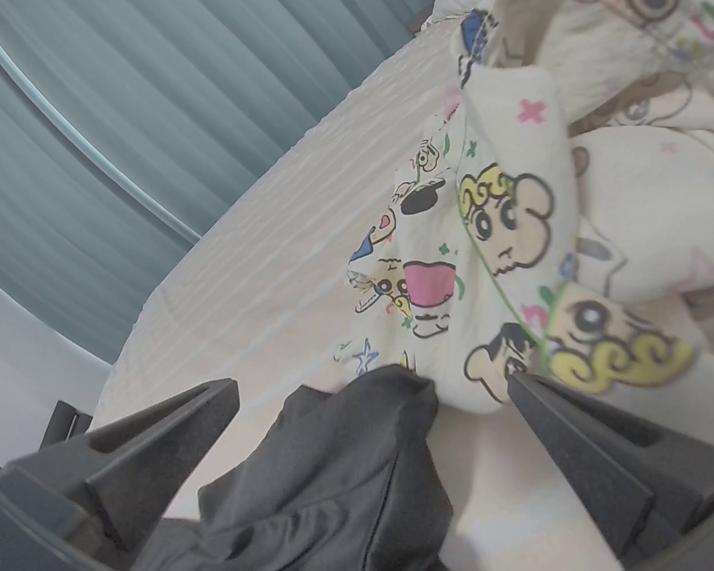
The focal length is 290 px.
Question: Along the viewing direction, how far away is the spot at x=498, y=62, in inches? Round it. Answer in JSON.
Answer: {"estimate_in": 3}

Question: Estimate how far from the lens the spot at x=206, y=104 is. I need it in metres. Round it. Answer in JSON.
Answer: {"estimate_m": 1.03}

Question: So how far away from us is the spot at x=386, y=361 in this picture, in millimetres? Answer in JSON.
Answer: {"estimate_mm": 173}

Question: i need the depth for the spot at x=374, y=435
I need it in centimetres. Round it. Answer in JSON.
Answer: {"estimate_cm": 14}

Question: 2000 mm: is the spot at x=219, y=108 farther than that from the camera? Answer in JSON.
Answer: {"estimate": false}

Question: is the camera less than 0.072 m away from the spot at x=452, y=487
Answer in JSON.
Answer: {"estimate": false}

